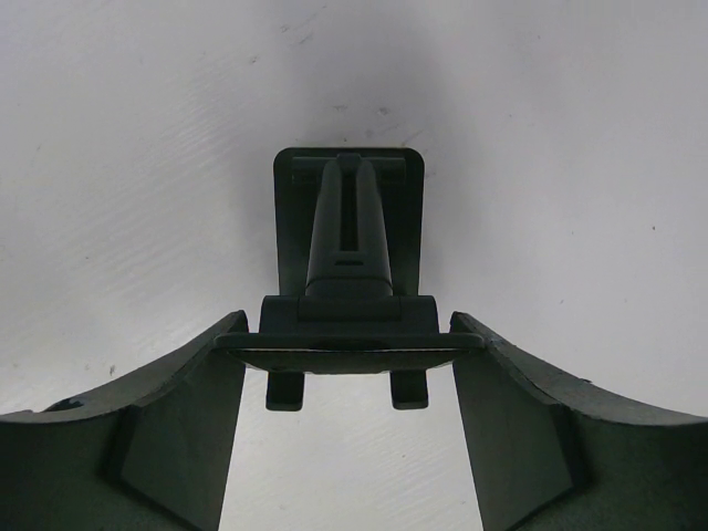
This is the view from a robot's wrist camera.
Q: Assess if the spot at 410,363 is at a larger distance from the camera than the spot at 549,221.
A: no
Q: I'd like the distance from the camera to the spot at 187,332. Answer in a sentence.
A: By my estimate, the spot at 187,332 is 9.6 inches from the camera.
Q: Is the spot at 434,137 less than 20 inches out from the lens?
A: yes
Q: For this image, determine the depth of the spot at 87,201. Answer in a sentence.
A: In this image, the depth of the spot at 87,201 is roughly 8.8 inches.
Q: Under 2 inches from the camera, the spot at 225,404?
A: no
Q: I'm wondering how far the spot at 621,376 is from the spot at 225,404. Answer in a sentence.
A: The distance from the spot at 225,404 to the spot at 621,376 is 10.2 inches.
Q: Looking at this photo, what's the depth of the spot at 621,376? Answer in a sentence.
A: From the viewpoint of this photo, the spot at 621,376 is 10.8 inches away.
